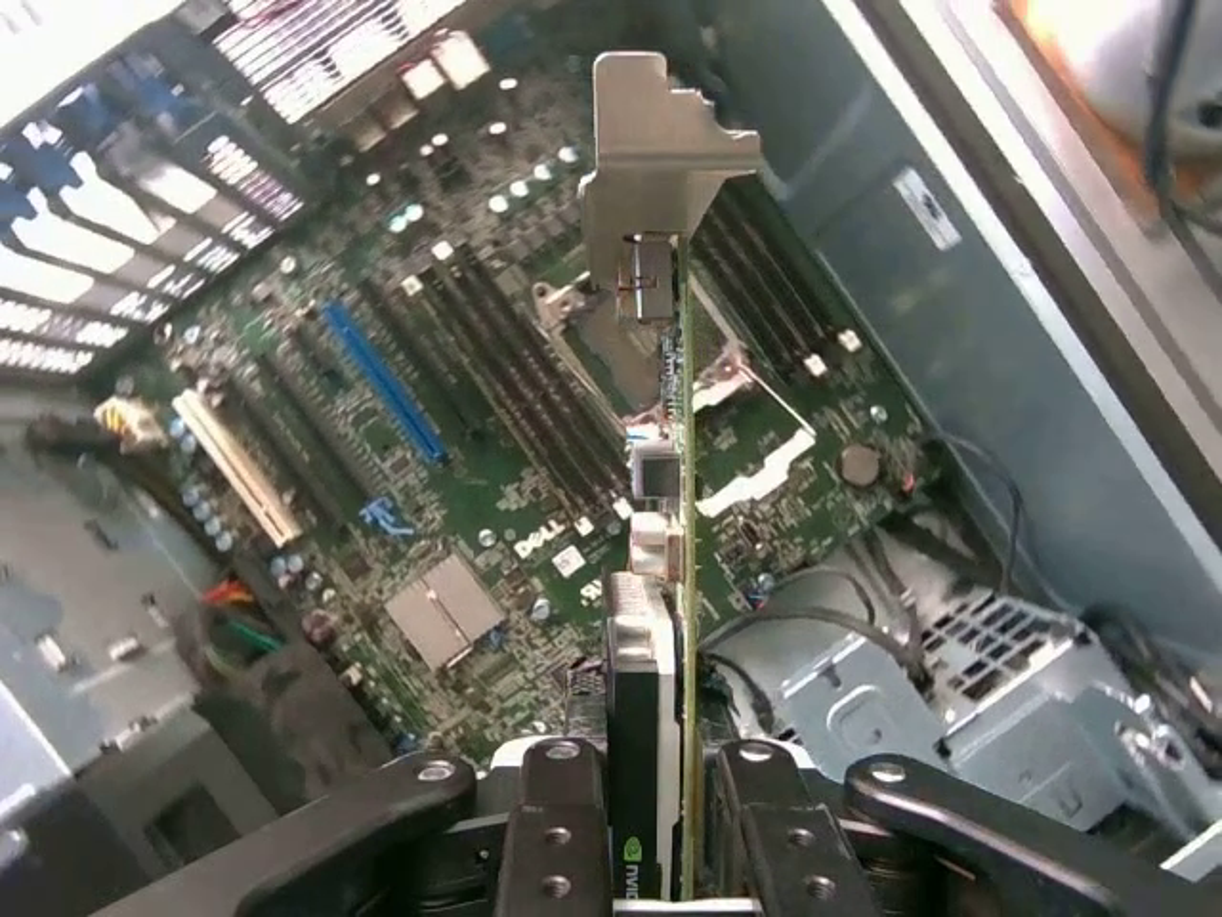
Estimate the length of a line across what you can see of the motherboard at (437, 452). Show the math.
True size ≈ 31.4 cm
Edge pixels: (250, 585), (779, 212)
Size in the image = √((779 - 250)² + (585 - 212)²) = 647 px
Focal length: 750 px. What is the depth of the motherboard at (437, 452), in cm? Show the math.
Depth = focal length · true size / size in the image = 750 · 31.4 / 647 = 36.4 cm
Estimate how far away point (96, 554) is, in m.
0.30
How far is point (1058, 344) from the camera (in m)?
0.23
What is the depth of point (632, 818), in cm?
12.1
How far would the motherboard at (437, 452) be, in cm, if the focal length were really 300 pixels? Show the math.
Depth = focal length · true size / size in the image = 300 · 31.4 / 647 = 14.6 cm
